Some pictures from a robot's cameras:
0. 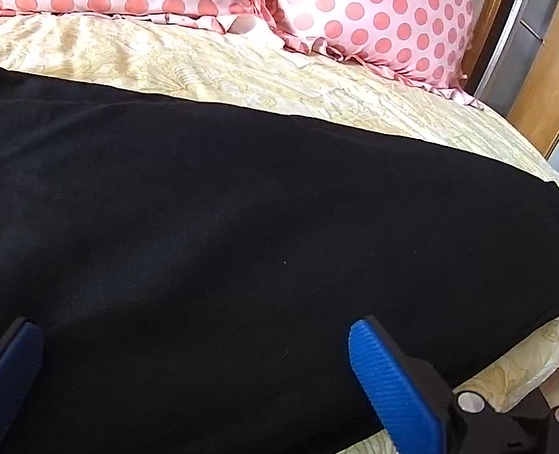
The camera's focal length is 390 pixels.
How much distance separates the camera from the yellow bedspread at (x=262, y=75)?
Close to 36.7cm.
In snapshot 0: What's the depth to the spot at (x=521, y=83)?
I'd say 161.5cm.
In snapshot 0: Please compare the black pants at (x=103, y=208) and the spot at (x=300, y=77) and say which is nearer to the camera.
The black pants at (x=103, y=208), it seems.
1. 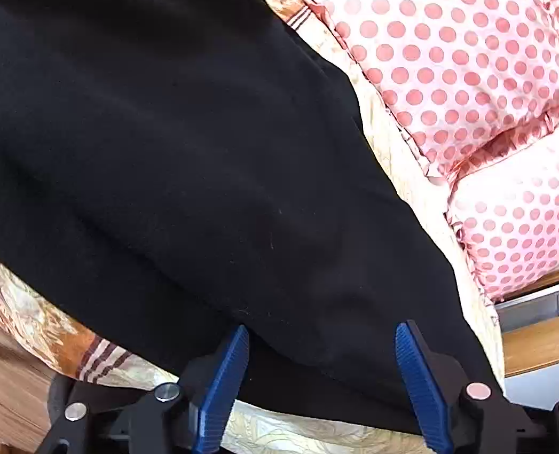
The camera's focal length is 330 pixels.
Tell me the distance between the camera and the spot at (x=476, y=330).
The spot at (x=476, y=330) sits about 51.8cm away.
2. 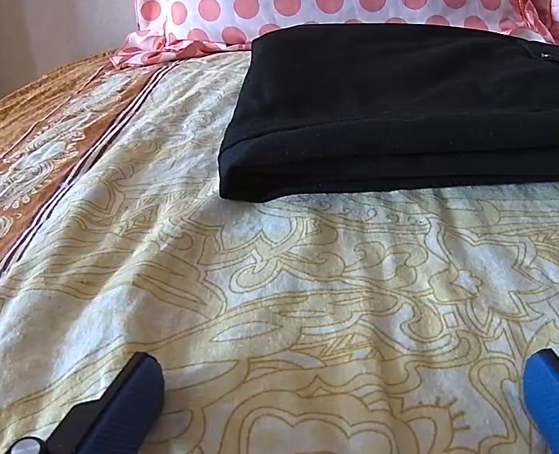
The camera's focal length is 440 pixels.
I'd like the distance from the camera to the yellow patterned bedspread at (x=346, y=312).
The camera is 13.6cm from the yellow patterned bedspread at (x=346, y=312).
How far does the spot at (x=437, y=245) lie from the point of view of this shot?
Roughly 15.7cm.
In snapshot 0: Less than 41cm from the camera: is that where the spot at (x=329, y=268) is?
Yep.
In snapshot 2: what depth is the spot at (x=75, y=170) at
Estimated at 24.8cm.
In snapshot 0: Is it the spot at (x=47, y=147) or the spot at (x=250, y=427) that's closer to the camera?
It looks like the spot at (x=250, y=427) is nearer.
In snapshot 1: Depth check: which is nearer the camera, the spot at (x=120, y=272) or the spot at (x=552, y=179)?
That would be the spot at (x=120, y=272).
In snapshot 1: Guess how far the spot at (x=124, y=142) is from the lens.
Roughly 9.4cm.
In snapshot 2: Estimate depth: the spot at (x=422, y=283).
It's 14.3cm away.
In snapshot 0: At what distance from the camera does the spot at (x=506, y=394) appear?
I'd say 17.1cm.
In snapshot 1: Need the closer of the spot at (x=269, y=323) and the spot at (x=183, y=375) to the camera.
It's the spot at (x=183, y=375).
